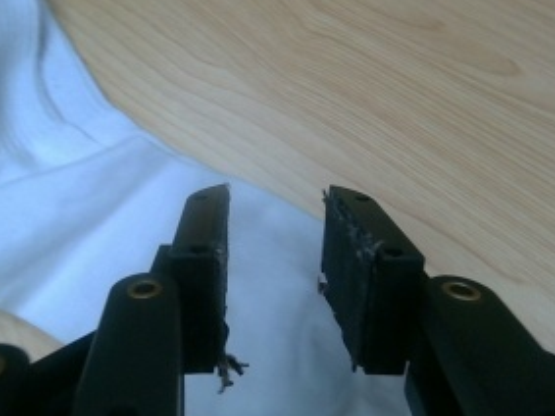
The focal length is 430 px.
Question: What's the camera depth reading for point (461, 263) (cm)? A rough figure will do.
Answer: Close to 17 cm.

Question: What's the camera depth reading for point (452, 116) (cm)? A rough figure will do.
Answer: Close to 20 cm.

Question: What's the camera depth reading for point (257, 108) (cm)? A rough figure will do.
Answer: Close to 19 cm.

Question: What's the camera depth reading for point (2, 116) (cm)? A rough figure will do.
Answer: Close to 18 cm.

Question: What's the camera depth reading for point (501, 314) (cm)? A rough figure will do.
Answer: Close to 7 cm.

Question: What's the camera depth reading for point (12, 273) (cm)? A rough figure will do.
Answer: Close to 15 cm.

Question: Find the real distance, not the image one, between point (2, 116) and point (501, 314). (Unit: cm) A rough figure will do.
Answer: My estimate is 20 cm.

Question: distance point (257, 108) and point (452, 116)
(Unit: cm) A rough figure will do.
Answer: Straight line: 9 cm.

